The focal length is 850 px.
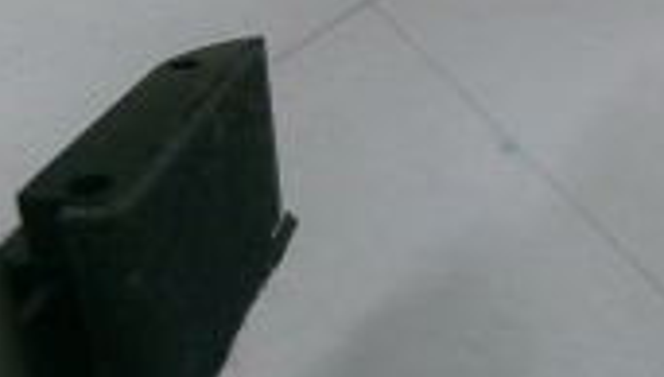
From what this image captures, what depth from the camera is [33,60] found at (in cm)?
17.2

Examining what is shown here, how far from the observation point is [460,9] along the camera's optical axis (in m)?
0.168

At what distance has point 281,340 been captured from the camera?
0.142m

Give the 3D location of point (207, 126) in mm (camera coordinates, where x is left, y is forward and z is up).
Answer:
(13, 94, 7)

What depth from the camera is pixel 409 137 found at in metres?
0.156

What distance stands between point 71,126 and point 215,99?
0.247 feet

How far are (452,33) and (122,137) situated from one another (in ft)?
0.303

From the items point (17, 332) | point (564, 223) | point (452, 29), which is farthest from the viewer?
point (452, 29)

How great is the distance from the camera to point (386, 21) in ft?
0.552

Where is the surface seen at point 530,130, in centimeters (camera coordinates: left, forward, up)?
(-3.7, 15.4, 1.1)

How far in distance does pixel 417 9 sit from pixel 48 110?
7.1 cm

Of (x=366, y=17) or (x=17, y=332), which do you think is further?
(x=366, y=17)

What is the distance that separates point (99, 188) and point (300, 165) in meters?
0.074

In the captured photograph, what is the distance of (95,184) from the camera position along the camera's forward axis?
0.083 meters

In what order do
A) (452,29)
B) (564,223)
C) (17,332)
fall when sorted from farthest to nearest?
1. (452,29)
2. (564,223)
3. (17,332)

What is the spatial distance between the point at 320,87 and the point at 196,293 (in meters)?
0.078

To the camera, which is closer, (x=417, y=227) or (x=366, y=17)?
(x=417, y=227)

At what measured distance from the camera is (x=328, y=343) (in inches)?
5.53

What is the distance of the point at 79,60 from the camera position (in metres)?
0.171

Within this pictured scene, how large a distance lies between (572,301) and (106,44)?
10.0 cm

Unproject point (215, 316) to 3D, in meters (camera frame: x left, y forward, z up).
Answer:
(0.012, 0.096, -0.014)

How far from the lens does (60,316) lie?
0.083 meters

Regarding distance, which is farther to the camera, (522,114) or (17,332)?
(522,114)
